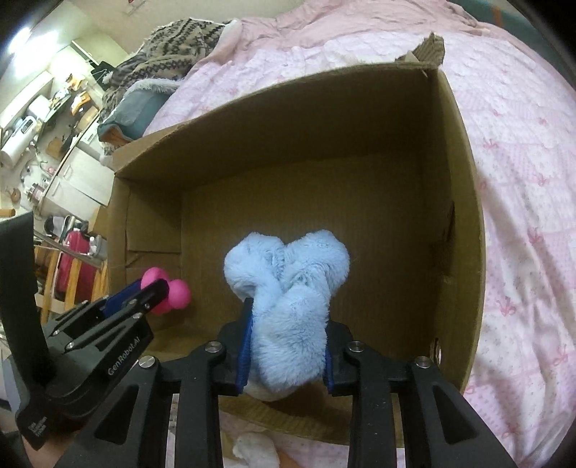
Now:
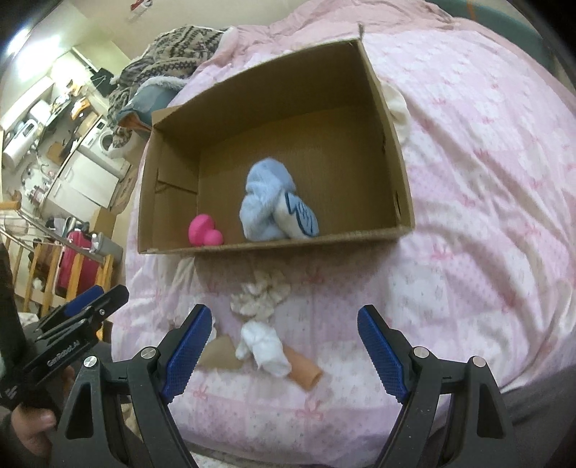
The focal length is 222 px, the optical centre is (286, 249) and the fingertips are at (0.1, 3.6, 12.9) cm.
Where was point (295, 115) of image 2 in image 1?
[310, 158]
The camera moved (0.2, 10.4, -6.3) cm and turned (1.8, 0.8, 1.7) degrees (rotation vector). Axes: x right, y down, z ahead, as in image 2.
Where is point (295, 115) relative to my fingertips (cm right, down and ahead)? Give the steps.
Match in image 1: (310, 158)
Lens distortion: too large to triangulate
Estimated depth ≈ 25.6 cm
Right of the camera ≈ 1.3 cm
Down from the camera ≈ -17.9 cm
From the fingertips = (right, down, depth) − fingertips = (1.3, -17.9, 25.6) − (0.1, 3.6, 12.9) = (1.2, -21.5, 12.7) cm
Between the fingers? no
